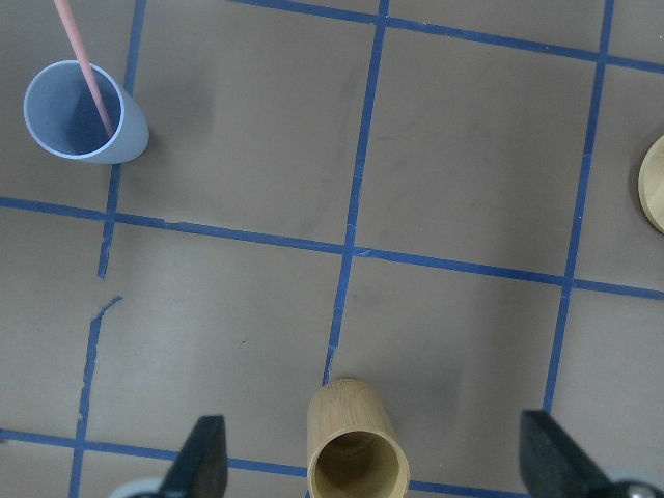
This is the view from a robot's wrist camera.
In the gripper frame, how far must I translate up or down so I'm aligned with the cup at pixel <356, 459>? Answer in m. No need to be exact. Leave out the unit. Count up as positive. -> -0.18
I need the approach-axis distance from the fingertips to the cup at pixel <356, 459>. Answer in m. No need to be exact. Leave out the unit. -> 0.30
